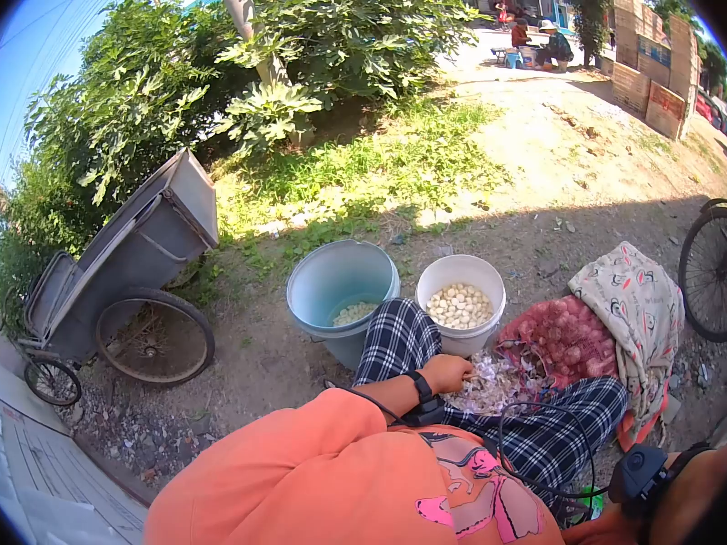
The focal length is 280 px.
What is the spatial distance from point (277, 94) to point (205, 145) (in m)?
1.994

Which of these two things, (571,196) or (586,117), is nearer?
(571,196)

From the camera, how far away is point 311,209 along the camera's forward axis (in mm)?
1609

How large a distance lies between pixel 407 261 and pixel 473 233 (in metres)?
0.340

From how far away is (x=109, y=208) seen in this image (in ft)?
5.243

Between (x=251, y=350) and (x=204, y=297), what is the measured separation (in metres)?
0.509

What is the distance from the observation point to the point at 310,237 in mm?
1396

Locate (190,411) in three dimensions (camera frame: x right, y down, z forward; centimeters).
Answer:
(-74.8, 61.2, 93.5)

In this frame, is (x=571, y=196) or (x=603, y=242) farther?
(x=571, y=196)

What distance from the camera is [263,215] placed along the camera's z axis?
164.8 cm

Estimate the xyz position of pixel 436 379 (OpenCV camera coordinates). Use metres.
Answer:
(0.127, 0.184, 0.450)

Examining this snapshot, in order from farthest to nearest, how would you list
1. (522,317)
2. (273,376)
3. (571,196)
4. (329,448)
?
(571,196)
(273,376)
(522,317)
(329,448)

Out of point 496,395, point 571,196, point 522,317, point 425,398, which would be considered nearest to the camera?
point 425,398

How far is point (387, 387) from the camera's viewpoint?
425 millimetres

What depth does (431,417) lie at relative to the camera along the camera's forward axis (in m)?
0.415

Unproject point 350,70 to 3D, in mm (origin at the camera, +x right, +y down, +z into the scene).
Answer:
(-78, -1384, 1559)

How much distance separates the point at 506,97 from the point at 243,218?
8.034 feet

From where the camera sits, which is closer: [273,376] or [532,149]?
[273,376]

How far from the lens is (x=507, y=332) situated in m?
0.829

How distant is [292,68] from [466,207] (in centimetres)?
215.9

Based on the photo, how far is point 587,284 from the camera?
2.338ft

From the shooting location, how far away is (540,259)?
1.001 m

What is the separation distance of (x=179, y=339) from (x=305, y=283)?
981 mm
